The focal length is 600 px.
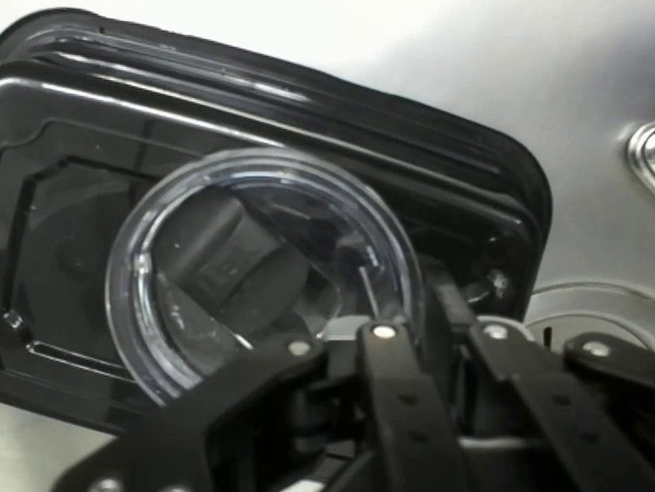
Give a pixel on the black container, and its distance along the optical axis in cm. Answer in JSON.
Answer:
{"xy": [47, 157], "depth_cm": 17.6}

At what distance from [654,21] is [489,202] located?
9.8 cm

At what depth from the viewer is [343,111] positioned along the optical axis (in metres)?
0.191

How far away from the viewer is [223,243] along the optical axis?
17.7 cm

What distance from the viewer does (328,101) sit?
0.194 m

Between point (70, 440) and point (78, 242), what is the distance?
11.4 centimetres

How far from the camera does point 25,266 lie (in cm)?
18.8

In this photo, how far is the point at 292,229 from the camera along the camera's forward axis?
7.00 inches

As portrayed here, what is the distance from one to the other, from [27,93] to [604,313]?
219mm

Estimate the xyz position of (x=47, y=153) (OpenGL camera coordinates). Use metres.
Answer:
(-0.084, 0.028, -0.176)

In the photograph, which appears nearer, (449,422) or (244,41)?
(449,422)

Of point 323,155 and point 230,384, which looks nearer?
point 230,384

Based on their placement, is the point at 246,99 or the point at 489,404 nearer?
the point at 489,404

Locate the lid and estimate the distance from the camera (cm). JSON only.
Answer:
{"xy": [259, 266], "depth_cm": 18.0}

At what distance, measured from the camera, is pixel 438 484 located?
78mm

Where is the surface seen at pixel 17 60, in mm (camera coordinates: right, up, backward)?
(-93, 55, -175)

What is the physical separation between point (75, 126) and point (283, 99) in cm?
6.3

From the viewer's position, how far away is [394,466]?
0.081 meters

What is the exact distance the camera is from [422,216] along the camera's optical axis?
0.181 meters
